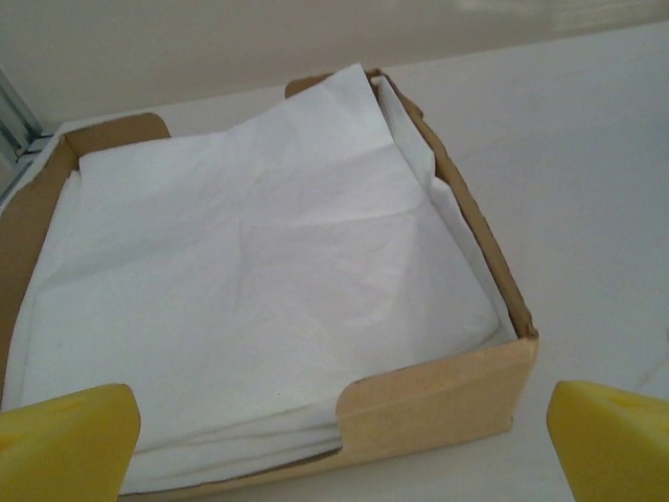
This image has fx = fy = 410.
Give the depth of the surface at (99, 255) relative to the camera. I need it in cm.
21 centimetres
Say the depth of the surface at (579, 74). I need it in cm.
34 centimetres
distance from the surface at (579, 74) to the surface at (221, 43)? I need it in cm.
32 centimetres
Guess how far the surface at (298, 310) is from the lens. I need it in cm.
17 centimetres
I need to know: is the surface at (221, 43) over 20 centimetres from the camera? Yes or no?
yes
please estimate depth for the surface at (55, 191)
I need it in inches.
9 inches
